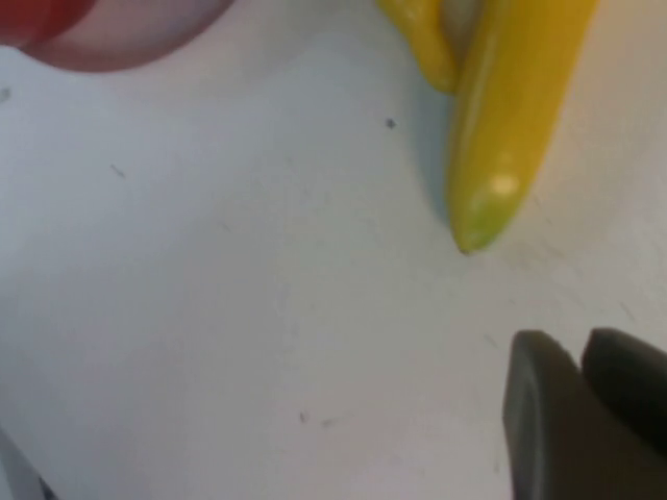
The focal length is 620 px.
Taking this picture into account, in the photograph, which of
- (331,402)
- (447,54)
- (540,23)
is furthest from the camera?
(331,402)

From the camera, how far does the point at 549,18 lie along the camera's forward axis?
201mm

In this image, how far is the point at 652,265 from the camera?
22.6cm

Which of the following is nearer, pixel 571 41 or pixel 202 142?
pixel 571 41

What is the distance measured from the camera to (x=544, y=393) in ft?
0.300

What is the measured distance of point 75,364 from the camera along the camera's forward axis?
11.82 inches

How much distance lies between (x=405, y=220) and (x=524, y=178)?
0.168ft

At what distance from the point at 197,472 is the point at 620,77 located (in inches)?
9.34

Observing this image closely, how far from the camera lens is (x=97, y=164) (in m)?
0.290

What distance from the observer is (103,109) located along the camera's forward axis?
288 mm

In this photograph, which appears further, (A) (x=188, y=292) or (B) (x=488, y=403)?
(A) (x=188, y=292)

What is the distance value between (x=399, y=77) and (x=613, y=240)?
101 millimetres

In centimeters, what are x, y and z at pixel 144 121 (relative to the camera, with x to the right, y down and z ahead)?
(-8.1, -6.1, 28.3)

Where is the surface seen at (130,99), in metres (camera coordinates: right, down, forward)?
(-0.087, -0.071, 0.284)

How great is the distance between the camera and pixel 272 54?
263 millimetres

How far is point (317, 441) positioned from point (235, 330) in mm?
59

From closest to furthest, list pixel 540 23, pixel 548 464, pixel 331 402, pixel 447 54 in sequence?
pixel 548 464
pixel 540 23
pixel 447 54
pixel 331 402

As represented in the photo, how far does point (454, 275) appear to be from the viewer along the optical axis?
247 millimetres

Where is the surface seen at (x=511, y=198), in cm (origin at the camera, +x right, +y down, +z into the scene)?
(6.5, -2.0, 22.0)

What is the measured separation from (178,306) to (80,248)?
2.26 inches

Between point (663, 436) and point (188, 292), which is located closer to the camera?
point (663, 436)

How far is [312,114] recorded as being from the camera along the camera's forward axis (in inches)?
10.23

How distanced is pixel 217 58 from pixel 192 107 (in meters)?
0.024
